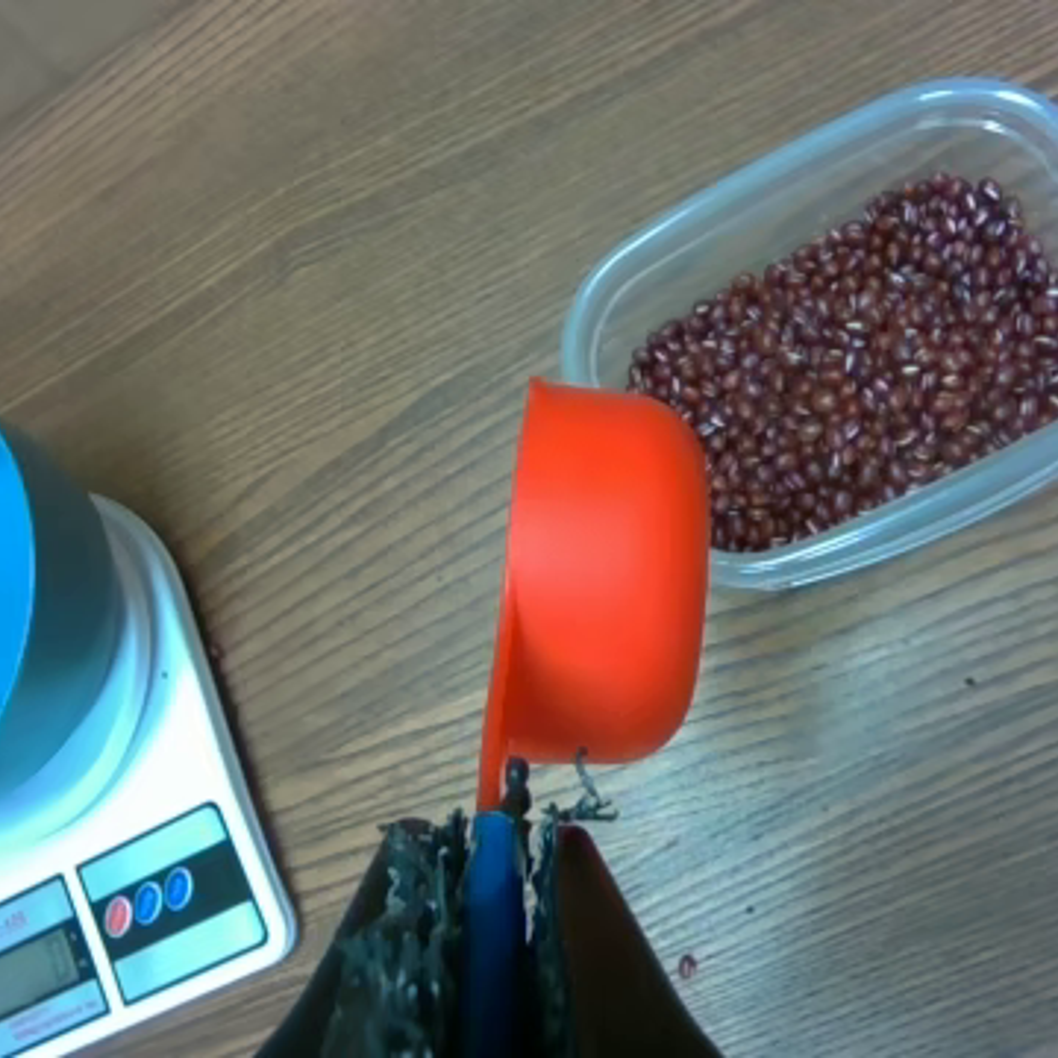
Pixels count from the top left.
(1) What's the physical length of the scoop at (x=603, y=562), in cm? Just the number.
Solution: 5.3
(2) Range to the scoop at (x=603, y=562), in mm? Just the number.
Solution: 127
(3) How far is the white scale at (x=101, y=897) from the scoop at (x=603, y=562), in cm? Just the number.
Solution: 32.1
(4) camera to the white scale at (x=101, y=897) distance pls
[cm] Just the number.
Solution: 36.2
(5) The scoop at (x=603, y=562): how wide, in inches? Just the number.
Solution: 1.1
